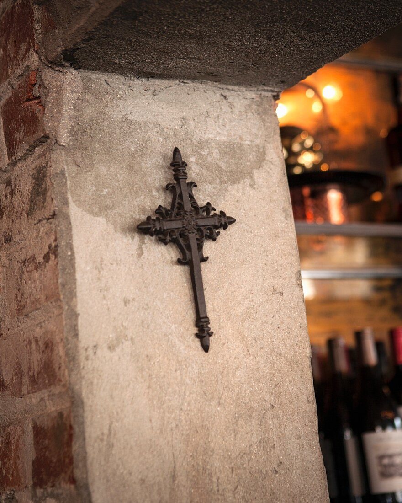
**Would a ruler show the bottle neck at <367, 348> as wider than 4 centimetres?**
nope

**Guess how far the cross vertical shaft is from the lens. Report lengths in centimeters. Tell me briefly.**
I'd say 89.2 centimetres.

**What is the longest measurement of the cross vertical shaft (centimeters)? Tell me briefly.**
Probably 19.9 centimetres.

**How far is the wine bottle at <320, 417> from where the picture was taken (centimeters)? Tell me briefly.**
Close to 145.6 centimetres.

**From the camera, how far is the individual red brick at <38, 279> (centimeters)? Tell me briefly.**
It's 87.9 centimetres away.

